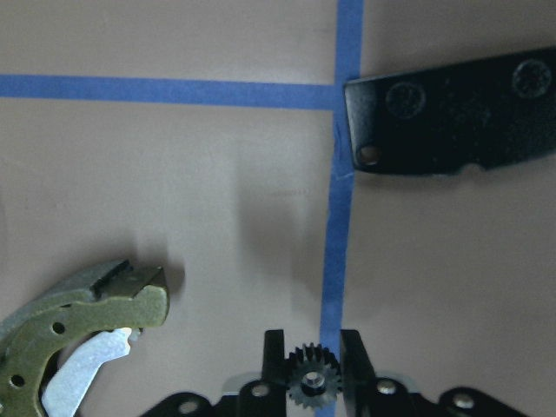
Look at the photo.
Who's closer to the camera, the surface at 184,282 or the surface at 142,17?

surface at 142,17

Using depth, how far is the surface at 142,17 from the surface at 47,211? Give it in metres. Number only.

0.100

Is the surface at 102,369 nearer to the point the photo was taken from than the surface at 398,304? Yes or no?

No.

